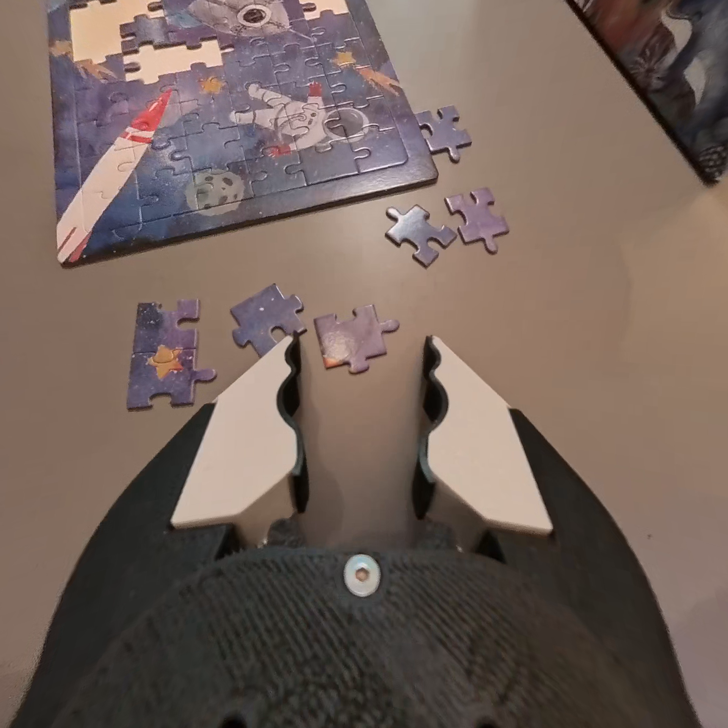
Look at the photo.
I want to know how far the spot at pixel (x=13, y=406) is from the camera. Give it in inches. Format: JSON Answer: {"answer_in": 5.7}
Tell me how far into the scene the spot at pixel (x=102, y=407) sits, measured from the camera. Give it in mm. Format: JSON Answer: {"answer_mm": 145}
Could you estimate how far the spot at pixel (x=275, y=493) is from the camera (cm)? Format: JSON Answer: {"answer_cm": 6.7}
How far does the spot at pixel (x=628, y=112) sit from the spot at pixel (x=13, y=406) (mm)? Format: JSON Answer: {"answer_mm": 382}
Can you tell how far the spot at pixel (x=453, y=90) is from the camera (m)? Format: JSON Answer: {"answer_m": 0.197}
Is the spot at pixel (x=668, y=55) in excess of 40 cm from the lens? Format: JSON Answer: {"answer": false}
